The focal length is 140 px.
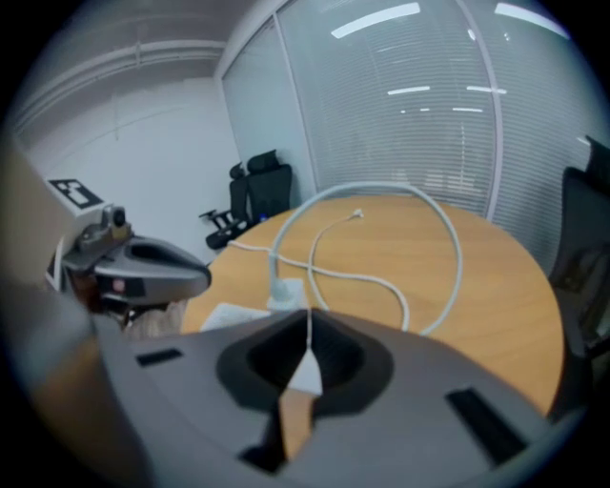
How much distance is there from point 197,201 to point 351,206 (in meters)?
1.792

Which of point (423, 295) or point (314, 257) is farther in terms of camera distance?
point (314, 257)

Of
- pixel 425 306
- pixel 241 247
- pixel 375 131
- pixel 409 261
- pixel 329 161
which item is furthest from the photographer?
pixel 329 161

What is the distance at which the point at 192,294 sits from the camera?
10.4 centimetres

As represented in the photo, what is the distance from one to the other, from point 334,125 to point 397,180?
0.490m

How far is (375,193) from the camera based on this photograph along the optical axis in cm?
77.4

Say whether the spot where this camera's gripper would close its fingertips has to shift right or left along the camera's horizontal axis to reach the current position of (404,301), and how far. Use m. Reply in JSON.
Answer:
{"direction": "right", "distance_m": 0.157}

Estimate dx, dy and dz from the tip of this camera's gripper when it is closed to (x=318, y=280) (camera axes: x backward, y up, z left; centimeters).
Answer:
(-16.6, -2.5, -2.9)

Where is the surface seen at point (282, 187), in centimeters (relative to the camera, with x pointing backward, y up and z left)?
(-111.6, 43.4, 20.4)

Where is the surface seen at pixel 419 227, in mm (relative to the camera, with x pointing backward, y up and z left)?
(-376, 41, -345)

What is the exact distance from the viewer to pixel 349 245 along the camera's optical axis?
0.364 metres

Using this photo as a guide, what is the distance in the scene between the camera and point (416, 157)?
0.535m

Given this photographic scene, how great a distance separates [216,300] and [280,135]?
1.227 metres

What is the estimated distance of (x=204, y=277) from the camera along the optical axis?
0.380ft

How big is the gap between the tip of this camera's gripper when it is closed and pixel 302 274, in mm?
193

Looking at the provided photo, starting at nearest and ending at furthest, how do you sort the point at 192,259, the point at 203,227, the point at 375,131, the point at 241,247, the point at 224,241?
1. the point at 192,259
2. the point at 241,247
3. the point at 375,131
4. the point at 224,241
5. the point at 203,227

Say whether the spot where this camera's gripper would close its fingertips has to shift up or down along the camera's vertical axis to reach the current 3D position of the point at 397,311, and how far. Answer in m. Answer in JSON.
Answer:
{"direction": "down", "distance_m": 0.053}

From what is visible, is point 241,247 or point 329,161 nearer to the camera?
point 241,247

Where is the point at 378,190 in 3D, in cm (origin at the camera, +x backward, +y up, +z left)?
(-74.6, 28.8, -40.5)

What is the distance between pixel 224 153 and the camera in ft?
5.023

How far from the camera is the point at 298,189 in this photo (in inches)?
46.49

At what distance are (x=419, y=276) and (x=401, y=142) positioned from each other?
2.211 ft

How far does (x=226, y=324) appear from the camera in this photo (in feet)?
0.602

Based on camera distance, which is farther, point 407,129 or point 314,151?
point 314,151

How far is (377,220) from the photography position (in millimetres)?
464

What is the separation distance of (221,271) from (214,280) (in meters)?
0.038

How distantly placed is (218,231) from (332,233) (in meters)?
1.721
